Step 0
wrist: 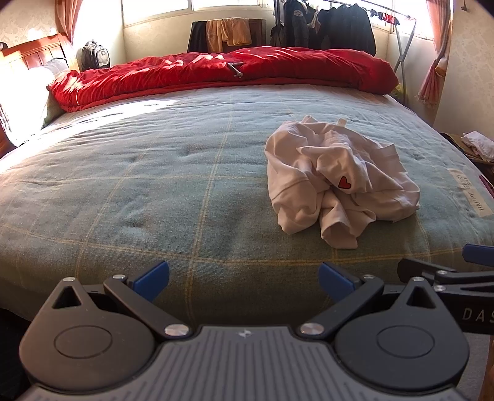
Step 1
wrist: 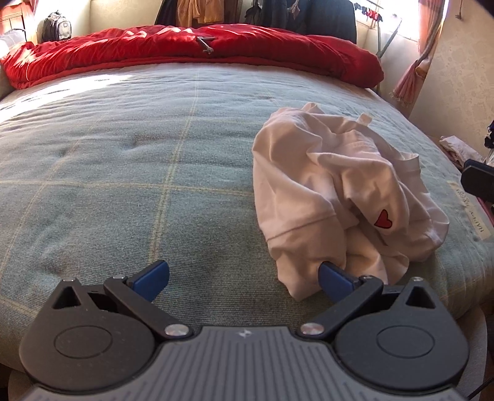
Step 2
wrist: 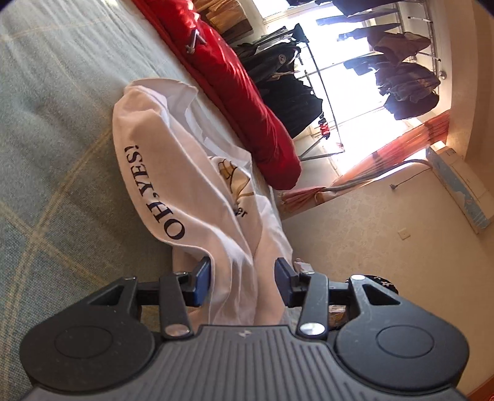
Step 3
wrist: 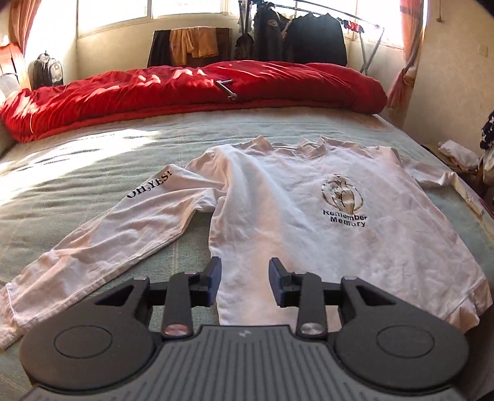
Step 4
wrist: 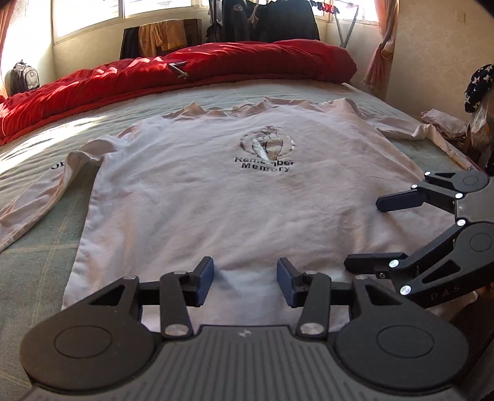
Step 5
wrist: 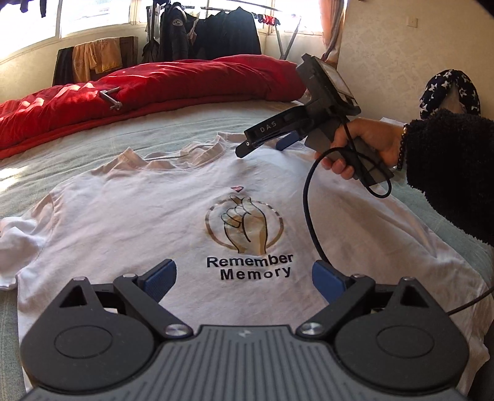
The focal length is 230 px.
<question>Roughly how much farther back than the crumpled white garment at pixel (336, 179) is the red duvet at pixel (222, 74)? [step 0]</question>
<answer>approx. 58 cm</answer>
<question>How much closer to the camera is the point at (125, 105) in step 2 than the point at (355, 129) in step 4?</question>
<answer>17 cm</answer>
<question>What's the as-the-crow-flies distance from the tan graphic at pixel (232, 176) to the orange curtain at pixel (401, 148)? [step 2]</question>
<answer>approx. 212 cm</answer>
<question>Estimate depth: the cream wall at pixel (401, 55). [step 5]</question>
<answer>approx. 106 cm</answer>
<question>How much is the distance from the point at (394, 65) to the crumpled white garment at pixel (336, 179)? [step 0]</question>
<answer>approx. 279 cm</answer>
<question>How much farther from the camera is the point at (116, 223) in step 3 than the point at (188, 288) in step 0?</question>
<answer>6 cm</answer>
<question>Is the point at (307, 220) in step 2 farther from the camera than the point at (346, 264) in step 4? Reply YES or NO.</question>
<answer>YES</answer>
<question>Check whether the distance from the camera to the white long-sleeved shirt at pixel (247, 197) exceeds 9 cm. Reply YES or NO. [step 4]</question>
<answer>YES</answer>
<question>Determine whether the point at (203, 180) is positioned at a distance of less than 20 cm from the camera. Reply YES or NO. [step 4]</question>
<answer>NO</answer>
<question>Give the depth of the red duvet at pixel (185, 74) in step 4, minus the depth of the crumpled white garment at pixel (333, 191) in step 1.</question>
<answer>51 cm</answer>
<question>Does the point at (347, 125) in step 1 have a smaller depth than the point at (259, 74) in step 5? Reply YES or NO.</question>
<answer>YES</answer>
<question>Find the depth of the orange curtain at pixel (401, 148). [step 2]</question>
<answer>approx. 171 cm</answer>
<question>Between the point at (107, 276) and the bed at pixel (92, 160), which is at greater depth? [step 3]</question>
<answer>the bed at pixel (92, 160)</answer>
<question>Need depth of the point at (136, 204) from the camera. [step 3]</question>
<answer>approx. 32 cm</answer>
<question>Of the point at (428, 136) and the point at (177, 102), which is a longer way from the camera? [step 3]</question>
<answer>the point at (428, 136)</answer>
